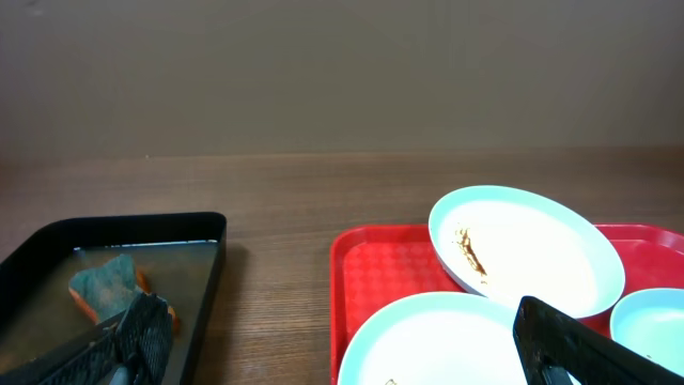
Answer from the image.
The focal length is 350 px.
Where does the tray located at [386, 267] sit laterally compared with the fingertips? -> Right by 4.5 centimeters
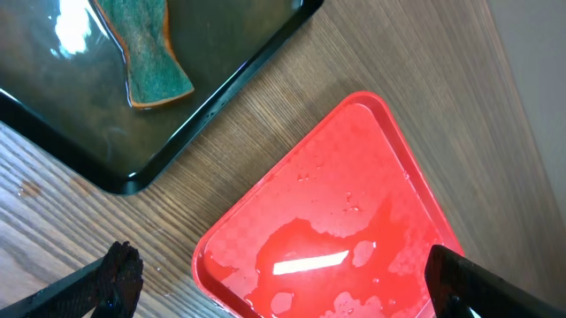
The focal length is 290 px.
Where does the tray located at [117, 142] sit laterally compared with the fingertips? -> Left by 14.3 centimeters
